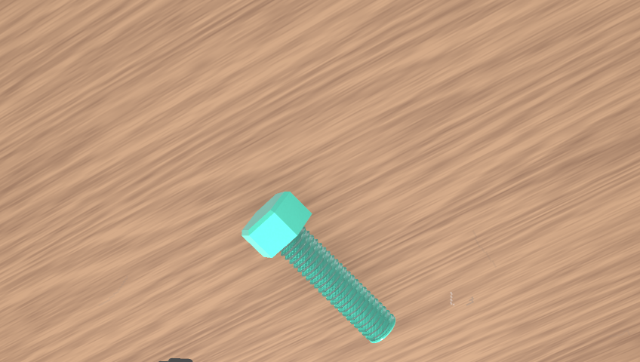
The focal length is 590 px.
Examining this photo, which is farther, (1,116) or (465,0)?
(1,116)

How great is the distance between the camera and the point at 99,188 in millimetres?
261

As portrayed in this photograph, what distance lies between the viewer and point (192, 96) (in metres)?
0.249

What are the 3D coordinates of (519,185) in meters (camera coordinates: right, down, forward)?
(0.086, 0.002, 0.254)

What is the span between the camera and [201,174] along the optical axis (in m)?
0.258

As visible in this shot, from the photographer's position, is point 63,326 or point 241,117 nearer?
point 241,117

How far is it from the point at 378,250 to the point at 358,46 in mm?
89

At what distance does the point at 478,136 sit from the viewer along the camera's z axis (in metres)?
0.249

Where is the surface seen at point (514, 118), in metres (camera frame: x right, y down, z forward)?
(0.081, -0.026, 0.246)

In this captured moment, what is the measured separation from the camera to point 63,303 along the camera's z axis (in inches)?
10.95

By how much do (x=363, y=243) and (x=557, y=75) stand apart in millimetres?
107

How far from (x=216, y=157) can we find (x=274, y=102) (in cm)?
3.5

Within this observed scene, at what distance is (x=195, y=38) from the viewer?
24.2 cm

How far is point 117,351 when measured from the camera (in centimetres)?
28.4

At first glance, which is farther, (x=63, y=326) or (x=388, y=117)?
(x=63, y=326)

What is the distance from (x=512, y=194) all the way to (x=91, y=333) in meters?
0.204

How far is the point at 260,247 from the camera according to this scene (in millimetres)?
241
